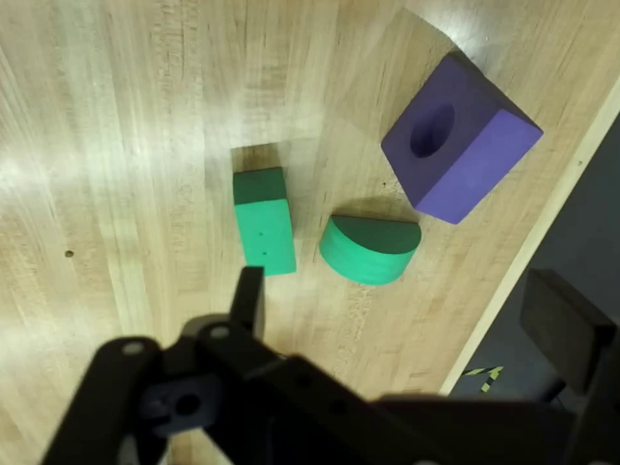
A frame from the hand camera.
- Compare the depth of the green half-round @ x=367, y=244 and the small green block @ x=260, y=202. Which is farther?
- The green half-round.
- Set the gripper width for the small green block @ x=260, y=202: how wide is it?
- 3.6 cm.
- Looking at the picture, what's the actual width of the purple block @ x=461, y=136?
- 7.9 cm.
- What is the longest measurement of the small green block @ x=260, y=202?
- 8.1 cm.
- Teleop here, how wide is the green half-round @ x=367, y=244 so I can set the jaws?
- 7.5 cm.
